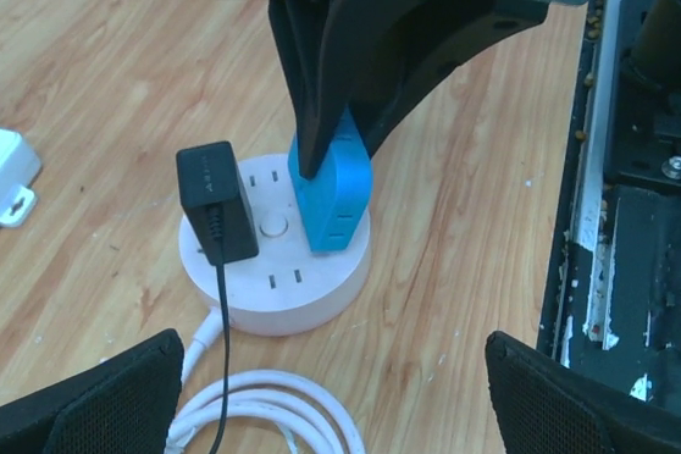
In the pointing direction, the distance still to close between the jaws and the blue plug at (333, 195) is 0.09 metres.
Along the tool axis, the white plug at (293, 287) sits beyond the tool tip by 0.08 metres.
With the gripper as reference, the white plug at (293, 287) sits to the left.
To be level with the black adapter at (215, 200), the gripper must still advance 0.08 metres.
The lateral correction needed for the black adapter at (215, 200) is to the left.
